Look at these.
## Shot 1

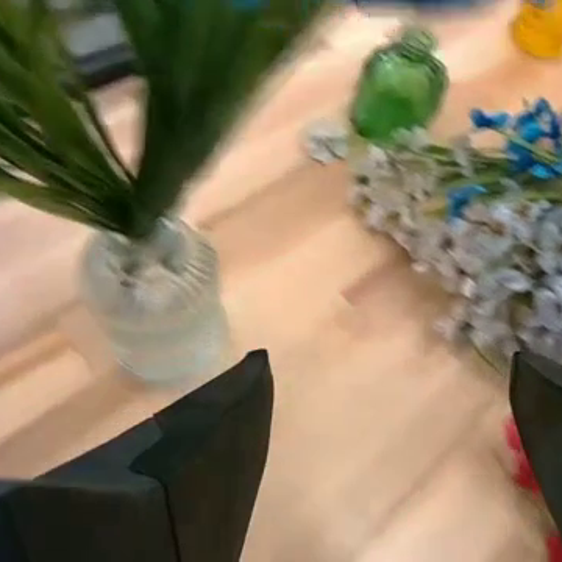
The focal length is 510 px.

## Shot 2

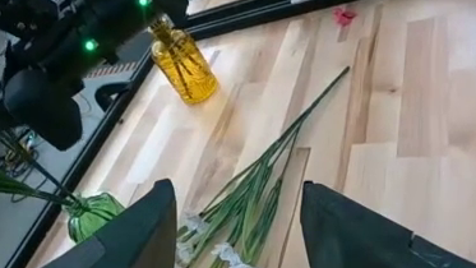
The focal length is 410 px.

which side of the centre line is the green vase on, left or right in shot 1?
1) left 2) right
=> 2) right
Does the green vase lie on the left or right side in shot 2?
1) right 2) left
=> 2) left
